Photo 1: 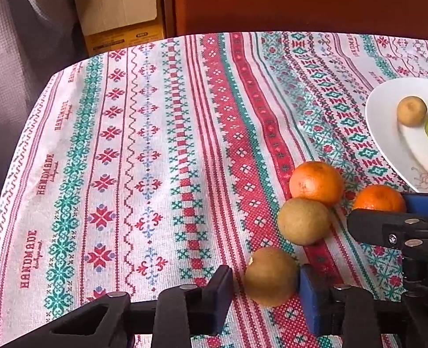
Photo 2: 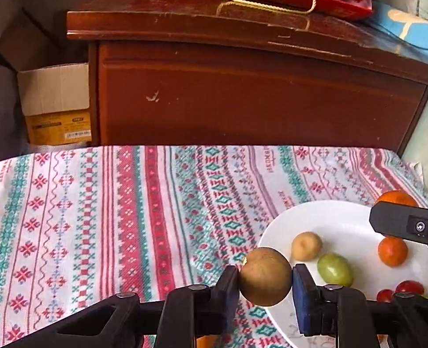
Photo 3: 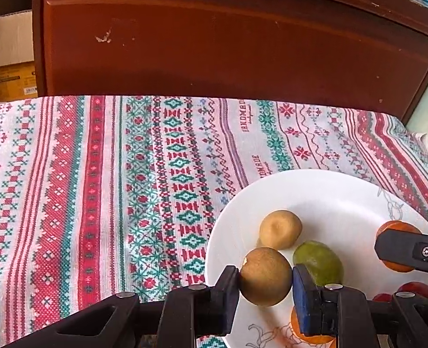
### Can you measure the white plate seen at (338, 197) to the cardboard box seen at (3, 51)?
0.450 m

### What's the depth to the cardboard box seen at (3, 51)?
0.362 m

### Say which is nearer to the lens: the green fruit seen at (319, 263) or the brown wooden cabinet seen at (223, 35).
the green fruit

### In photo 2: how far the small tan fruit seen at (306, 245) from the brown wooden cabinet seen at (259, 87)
0.189 m

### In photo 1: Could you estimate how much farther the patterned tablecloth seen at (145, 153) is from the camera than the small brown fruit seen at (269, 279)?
0.094 m

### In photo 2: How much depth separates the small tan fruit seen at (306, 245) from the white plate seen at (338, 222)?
0.053 m

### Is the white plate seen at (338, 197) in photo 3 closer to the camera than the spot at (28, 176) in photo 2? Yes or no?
yes

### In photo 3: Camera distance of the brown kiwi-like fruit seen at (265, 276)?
0.138 m

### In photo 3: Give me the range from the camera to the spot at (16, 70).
0.394 m

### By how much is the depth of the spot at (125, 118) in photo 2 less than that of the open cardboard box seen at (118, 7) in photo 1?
0.064 m

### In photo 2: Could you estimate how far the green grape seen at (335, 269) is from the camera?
0.248 m

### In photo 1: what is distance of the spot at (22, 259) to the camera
0.177 m

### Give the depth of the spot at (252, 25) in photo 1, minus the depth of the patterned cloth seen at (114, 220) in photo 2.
0.053 m

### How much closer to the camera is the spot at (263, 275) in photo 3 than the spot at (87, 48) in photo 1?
0.339 m

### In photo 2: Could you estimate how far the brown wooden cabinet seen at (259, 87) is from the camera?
0.366 m

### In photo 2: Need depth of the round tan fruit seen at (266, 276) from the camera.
0.138 m

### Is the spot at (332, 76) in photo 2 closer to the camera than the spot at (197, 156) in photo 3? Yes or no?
no

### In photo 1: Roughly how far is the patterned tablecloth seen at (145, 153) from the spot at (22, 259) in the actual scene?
0.116 m

